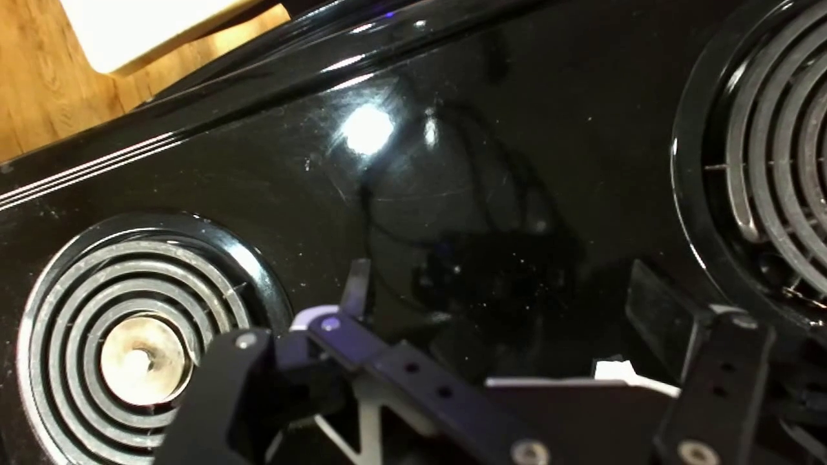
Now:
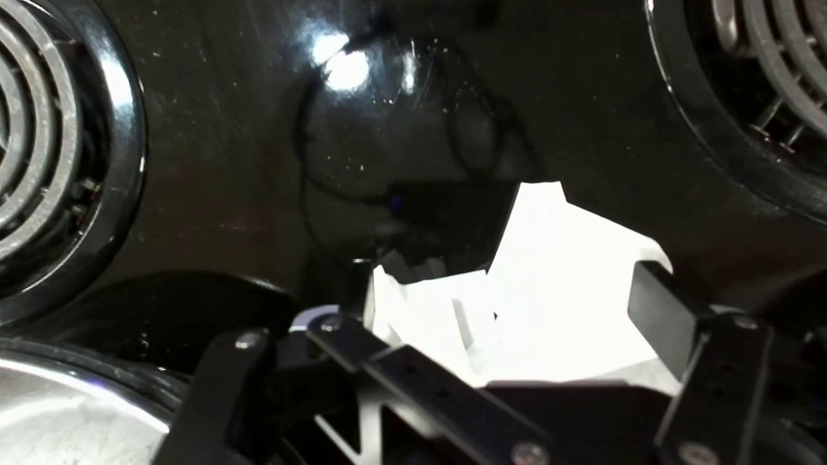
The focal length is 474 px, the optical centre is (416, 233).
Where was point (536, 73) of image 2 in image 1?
[597, 273]
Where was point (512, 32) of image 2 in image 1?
[573, 243]
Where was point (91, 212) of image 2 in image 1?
hidden
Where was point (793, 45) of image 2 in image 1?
[807, 240]
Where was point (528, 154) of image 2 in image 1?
[599, 336]
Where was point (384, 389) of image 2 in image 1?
on the gripper
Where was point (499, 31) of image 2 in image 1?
[563, 244]
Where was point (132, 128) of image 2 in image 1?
hidden
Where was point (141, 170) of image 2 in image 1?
hidden
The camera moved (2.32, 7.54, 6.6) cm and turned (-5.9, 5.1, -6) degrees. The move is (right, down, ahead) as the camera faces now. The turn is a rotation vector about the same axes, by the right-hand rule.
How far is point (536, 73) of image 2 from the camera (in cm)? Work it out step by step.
Match in image 1: (597, 273)
Lens distortion: small
With the camera's turn undone = (597, 273) rotated by (5.9, -5.1, 6) degrees = (547, 240)
Disparity in y = 240 - 73 = 167 px
Pixels from centre = 240 - 233 = 7 px
Depth = (focal length × move down - pixels from centre × move ahead) / disparity = (474 × 7.54 - 7 × 6.6) / 167 = (3573.96 - 46.2) / 167 = 3527.76 / 167 = 21.1 cm
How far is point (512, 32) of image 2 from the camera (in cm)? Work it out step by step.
Match in image 1: (573, 243)
Lens distortion: small
With the camera's turn undone = (573, 243) rotated by (5.9, -5.1, 6) degrees = (528, 208)
Disparity in y = 208 - 32 = 176 px
Pixels from centre = 208 - 233 = -25 px
Depth = (focal length × move down - pixels from centre × move ahead) / disparity = (474 × 7.54 - (-25) × 6.6) / 176 = (3573.96 - (-165)) / 176 = 3738.96 / 176 = 21.2 cm
